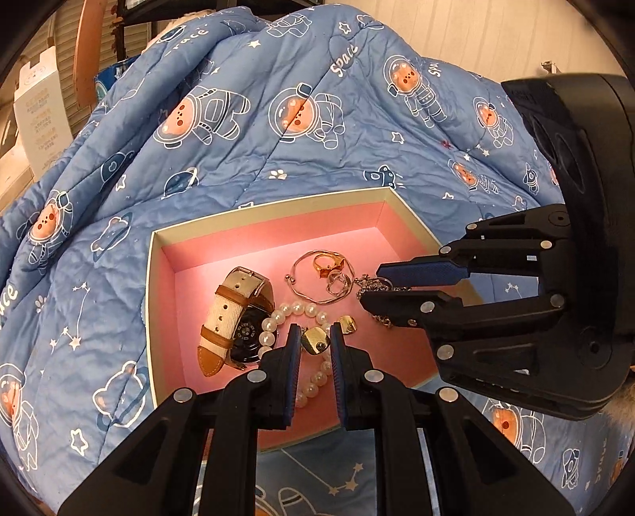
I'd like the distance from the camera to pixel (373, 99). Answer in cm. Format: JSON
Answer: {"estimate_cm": 29.5}
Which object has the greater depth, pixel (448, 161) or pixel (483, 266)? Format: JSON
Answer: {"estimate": "pixel (448, 161)"}
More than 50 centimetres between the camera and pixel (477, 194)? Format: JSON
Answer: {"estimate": false}
